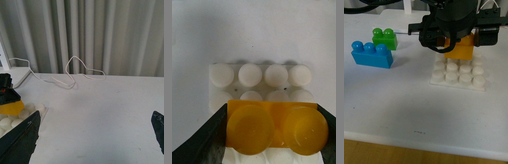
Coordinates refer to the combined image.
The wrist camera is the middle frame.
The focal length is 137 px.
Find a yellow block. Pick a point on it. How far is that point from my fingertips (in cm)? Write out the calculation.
Where the fingertips would meet: pixel (271, 108), depth ~ 10.2 cm
Yellow block: pixel (272, 128), depth ~ 7.5 cm
Forward = object depth - fingertip depth = 7.5 - 10.2 = -2.7 cm
Right of the fingertips ~ -0.2 cm
Down from the fingertips ~ 0.6 cm
Distance = sqrt(forward**2 + right**2 + down**2) = sqrt((-2.7)**2 + (-0.2)**2 + 0.6**2) = 2.8 cm
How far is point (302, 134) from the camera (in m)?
0.07
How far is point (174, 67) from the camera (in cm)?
15.9
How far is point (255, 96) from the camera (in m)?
0.15
